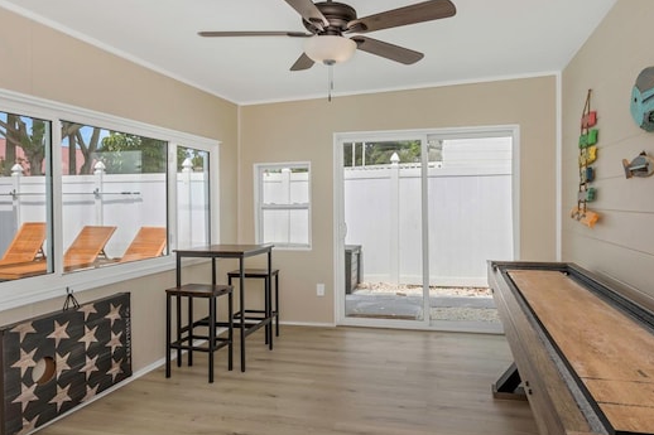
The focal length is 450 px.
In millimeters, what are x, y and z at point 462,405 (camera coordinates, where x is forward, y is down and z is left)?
(3073, 1257, -906)

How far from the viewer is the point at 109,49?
3347 millimetres

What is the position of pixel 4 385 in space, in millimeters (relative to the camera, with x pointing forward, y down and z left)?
(2504, 940, 1809)

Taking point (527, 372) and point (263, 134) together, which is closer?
point (527, 372)

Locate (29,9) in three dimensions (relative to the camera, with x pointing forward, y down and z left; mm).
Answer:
(2695, -1284, 1833)

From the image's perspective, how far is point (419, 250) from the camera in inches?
194

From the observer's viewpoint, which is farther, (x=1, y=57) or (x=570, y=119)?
(x=570, y=119)

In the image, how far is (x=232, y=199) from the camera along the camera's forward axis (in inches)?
207

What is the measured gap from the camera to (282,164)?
523 cm

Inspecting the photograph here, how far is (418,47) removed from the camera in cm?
351

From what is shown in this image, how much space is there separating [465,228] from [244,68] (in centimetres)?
278

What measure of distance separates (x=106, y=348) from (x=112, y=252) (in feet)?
2.41

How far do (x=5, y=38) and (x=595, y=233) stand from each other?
403 cm

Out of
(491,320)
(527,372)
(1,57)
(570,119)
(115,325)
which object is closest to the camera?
(527,372)

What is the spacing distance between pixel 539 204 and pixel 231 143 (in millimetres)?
3368

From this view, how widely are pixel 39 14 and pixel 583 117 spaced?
385cm

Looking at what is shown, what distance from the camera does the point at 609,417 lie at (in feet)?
3.44

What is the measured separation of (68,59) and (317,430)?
9.64 ft

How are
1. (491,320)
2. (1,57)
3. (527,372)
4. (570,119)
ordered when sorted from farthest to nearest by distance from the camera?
(491,320) > (570,119) > (1,57) > (527,372)

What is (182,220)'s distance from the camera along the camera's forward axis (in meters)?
4.43

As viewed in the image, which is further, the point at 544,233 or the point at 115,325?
the point at 544,233

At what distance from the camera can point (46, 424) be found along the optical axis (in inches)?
109

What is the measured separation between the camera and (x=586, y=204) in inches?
134
